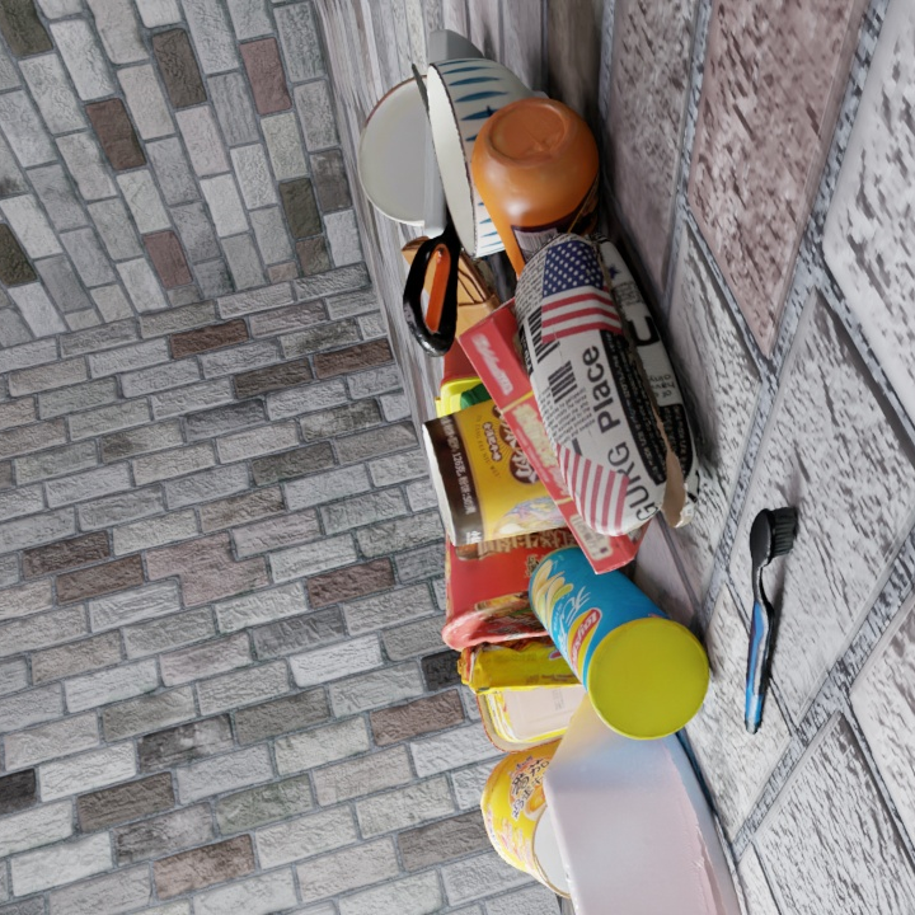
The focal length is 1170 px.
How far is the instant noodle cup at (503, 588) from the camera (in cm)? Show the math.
Edge pixels: (445, 544), (575, 544)
Real size ≈ 10.5 cm
Size in the image = 575 - 445 = 130 px
Distance = focal length × real size / size in the image = 1170 × 10.5 / 130 = 94.5 cm
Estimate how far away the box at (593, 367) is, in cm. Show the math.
Edge pixels: (551, 241), (646, 525)
Real size ≈ 15.0 cm
Size in the image = √((646 - 551)² + (525 - 241)²) = 299 px
Distance = focal length × real size / size in the image = 1170 × 15.0 / 299 = 58.7 cm
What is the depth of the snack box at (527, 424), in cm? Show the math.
Edge pixels: (483, 318), (621, 567)
Real size ≈ 16.0 cm
Size in the image = √((621 - 483)² + (567 - 318)²) = 285 px
Distance = focal length × real size / size in the image = 1170 × 16.0 / 285 = 65.7 cm
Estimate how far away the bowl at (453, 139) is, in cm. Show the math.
Edge pixels: (476, 58), (496, 253)
Real size ≈ 11.9 cm
Size in the image = √((496 - 476)² + (253 - 58)²) = 196 px
Distance = focal length × real size / size in the image = 1170 × 11.9 / 196 = 71.0 cm
